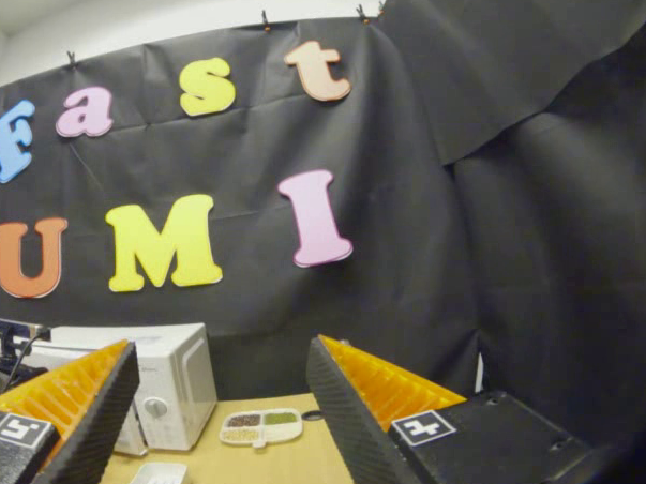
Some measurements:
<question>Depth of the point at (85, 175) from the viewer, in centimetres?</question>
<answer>It's 90.2 centimetres away.</answer>
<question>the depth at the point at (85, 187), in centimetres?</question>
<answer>Looks like 89.8 centimetres.</answer>
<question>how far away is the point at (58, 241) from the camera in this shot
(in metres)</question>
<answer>About 0.842 metres from the camera.</answer>
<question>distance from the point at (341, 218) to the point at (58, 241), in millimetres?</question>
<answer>It's about 885 millimetres.</answer>
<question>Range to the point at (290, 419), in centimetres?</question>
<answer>It's 63.0 centimetres away.</answer>
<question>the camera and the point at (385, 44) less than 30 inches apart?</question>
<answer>No</answer>
